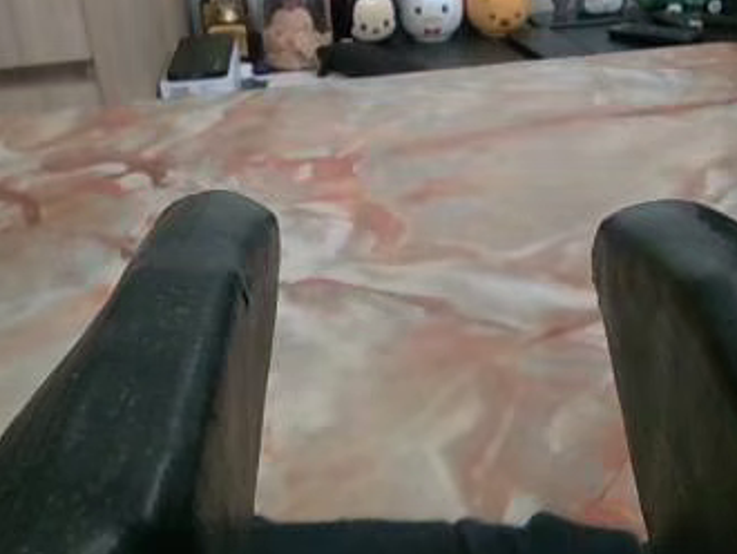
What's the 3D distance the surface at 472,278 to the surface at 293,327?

About 9.2 centimeters.

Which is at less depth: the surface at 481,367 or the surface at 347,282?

The nearer one is the surface at 481,367.

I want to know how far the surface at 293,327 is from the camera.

About 42.4 centimeters.

